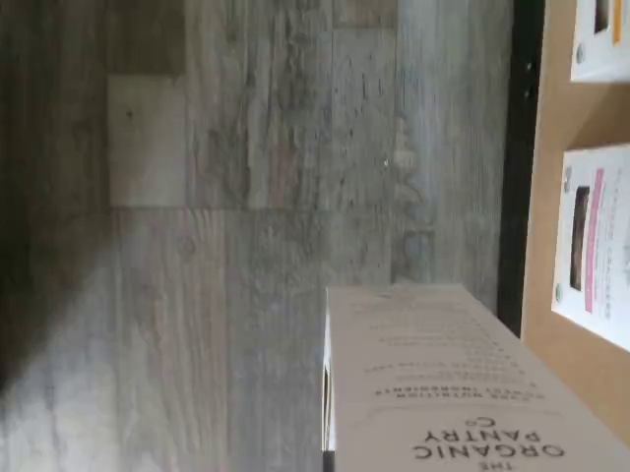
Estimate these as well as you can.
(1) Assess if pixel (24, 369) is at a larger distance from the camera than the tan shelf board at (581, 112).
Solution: yes
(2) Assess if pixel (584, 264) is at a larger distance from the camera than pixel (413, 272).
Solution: no
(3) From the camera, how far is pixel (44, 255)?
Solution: 50.3 cm
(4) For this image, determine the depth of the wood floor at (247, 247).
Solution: 50.8 cm
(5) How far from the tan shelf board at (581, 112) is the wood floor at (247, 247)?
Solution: 28.1 cm
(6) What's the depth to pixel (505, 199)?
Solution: 51.5 cm
